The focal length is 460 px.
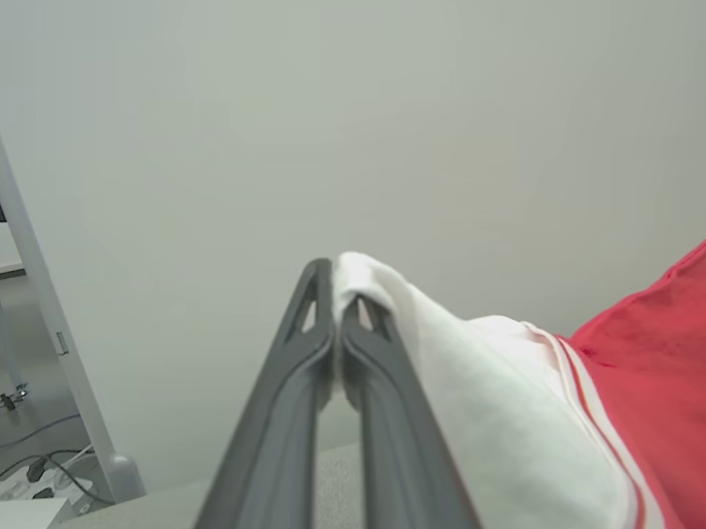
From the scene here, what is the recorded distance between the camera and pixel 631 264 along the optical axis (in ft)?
2.25

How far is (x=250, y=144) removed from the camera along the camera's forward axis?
0.56m

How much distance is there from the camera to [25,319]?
1.98 metres

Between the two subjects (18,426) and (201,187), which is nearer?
(201,187)

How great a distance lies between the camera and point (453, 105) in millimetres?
577

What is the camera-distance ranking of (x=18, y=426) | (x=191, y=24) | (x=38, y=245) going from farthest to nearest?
1. (x=18, y=426)
2. (x=38, y=245)
3. (x=191, y=24)

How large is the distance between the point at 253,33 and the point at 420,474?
0.56 m

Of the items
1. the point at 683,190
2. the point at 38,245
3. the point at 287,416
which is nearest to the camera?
the point at 287,416

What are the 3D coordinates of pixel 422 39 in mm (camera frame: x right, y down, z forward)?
(84, -273, 546)

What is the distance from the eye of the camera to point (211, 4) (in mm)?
500

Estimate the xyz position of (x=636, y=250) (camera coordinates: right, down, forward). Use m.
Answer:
(0.407, -0.021, 0.681)

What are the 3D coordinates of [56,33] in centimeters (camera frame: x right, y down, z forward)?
(-34.3, -27.0, 48.7)

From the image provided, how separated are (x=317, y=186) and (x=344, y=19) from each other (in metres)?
0.20

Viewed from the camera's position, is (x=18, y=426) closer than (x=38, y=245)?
No

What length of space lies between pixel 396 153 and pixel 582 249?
0.30 metres

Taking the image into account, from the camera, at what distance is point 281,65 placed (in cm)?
53.3

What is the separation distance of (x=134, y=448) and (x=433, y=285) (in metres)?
0.51

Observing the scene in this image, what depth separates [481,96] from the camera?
0.58 metres

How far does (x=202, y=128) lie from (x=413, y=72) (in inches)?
10.59

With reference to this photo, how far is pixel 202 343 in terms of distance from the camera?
0.64 metres

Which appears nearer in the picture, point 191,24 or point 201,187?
point 191,24

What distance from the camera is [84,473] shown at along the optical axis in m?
1.00

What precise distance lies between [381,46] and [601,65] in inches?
11.17
